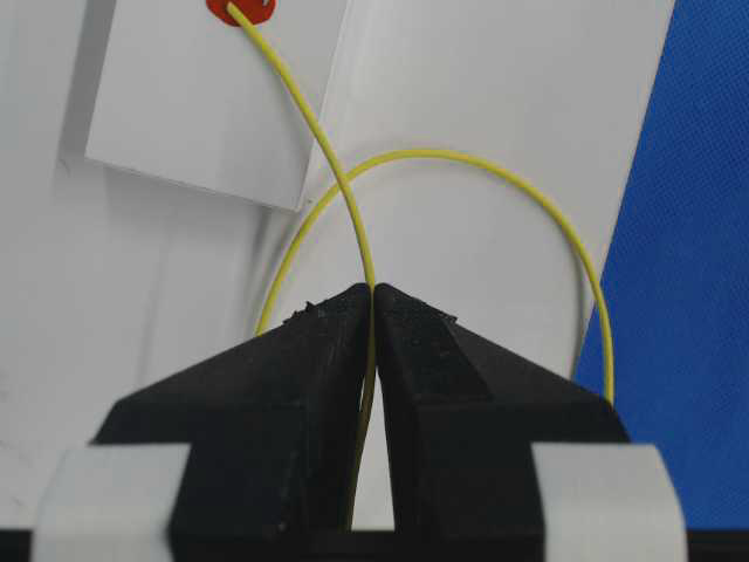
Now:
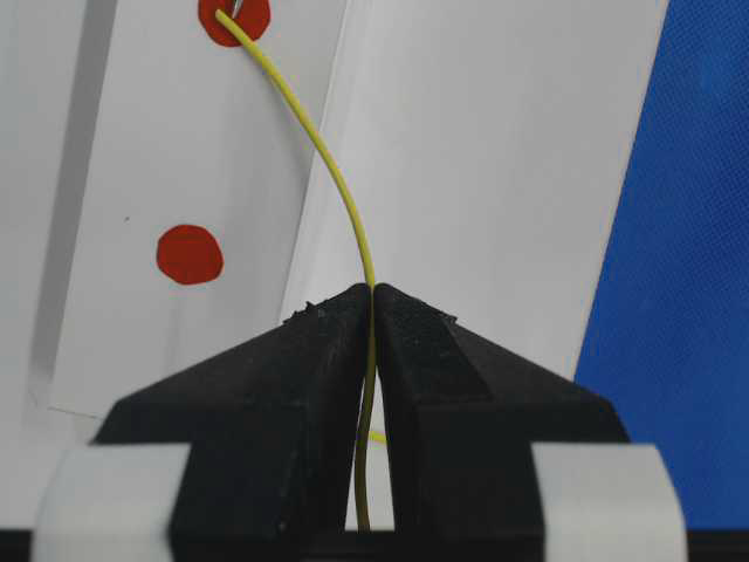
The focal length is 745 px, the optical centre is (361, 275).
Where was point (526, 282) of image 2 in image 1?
[582, 67]
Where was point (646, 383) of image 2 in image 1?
[701, 188]
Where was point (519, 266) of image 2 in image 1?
[575, 49]
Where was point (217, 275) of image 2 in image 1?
[267, 18]
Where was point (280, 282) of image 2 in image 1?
[333, 29]
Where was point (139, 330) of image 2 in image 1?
[184, 76]
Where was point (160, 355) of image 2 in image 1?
[205, 104]
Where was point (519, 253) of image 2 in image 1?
[575, 35]
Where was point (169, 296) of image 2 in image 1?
[216, 39]
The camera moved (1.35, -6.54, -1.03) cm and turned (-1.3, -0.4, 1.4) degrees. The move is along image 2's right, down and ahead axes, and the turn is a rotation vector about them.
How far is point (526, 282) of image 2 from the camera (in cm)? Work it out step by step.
In image 1: (582, 67)
Lens distortion: small
Corrected for the turn = (582, 67) rotated by (1.3, 0.4, -1.4) degrees = (584, 43)
Parallax in y = 43 − 282 = -239 px
Pixels from centre = 43 − 275 = -232 px
Depth = (focal length × move down − pixels from centre × move ahead) ÷ parallax = (745 × (-6.54) − (-232) × (-1.03)) ÷ (-239) = (-4872.3 − 238.96) ÷ (-239) = -5111.26 ÷ (-239) = 21.4 cm
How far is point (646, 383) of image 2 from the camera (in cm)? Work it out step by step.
In image 1: (701, 188)
Lens distortion: small
Corrected for the turn = (701, 188) rotated by (1.3, 0.4, -1.4) degrees = (706, 162)
Parallax in y = 162 − 383 = -221 px
Pixels from centre = 162 − 275 = -113 px
Depth = (focal length × move down − pixels from centre × move ahead) ÷ parallax = (745 × (-6.54) − (-113) × (-1.03)) ÷ (-221) = (-4872.3 − 116.39) ÷ (-221) = -4988.69 ÷ (-221) = 22.6 cm
